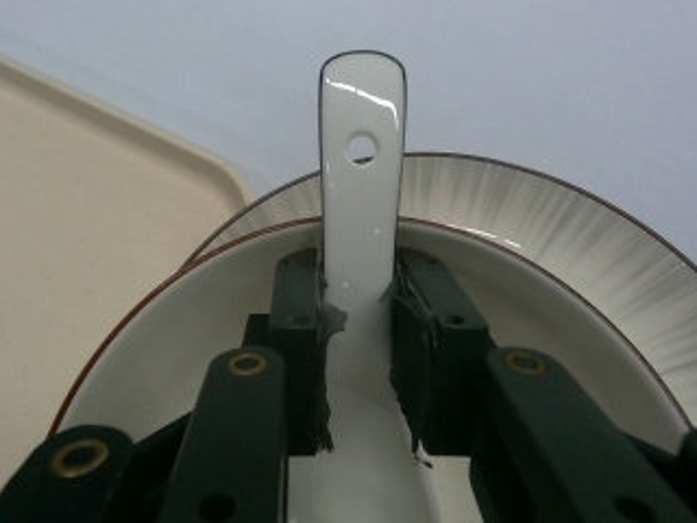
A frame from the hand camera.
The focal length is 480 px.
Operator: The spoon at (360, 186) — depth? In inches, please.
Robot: 3.4 inches
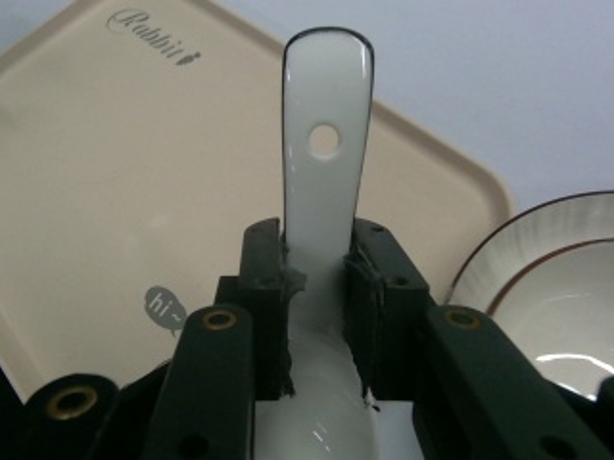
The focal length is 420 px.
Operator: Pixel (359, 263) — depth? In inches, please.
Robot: 3.6 inches
